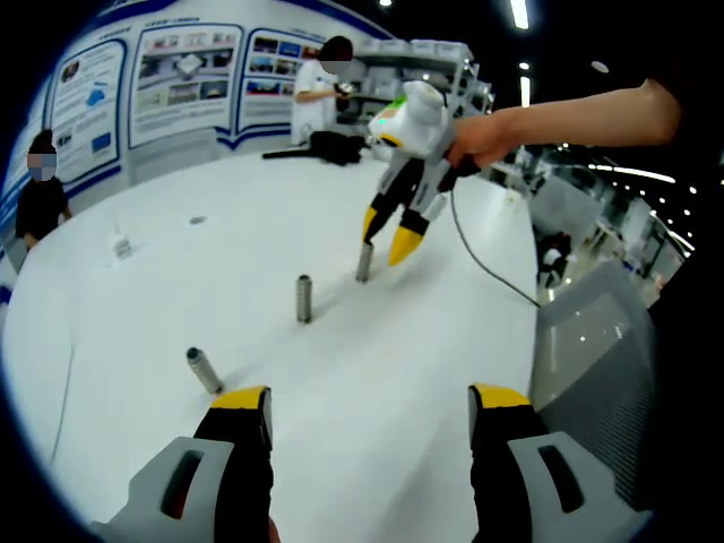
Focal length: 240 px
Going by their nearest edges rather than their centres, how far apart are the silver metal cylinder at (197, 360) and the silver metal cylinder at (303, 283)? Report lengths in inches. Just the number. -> 4.1
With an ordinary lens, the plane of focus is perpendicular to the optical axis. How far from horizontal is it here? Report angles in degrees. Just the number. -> 54
